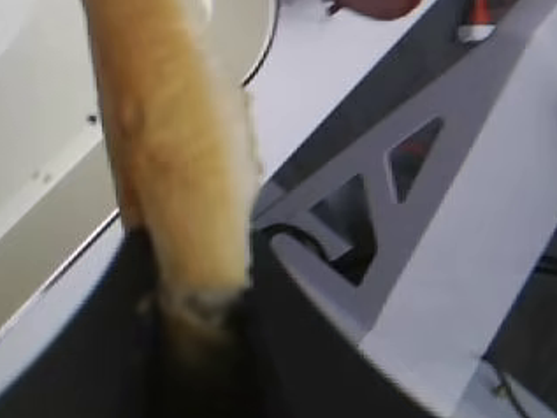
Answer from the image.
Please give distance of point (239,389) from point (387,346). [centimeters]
47.5 cm.
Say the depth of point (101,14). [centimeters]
10.2 cm.
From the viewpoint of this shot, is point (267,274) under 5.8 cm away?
Nope.
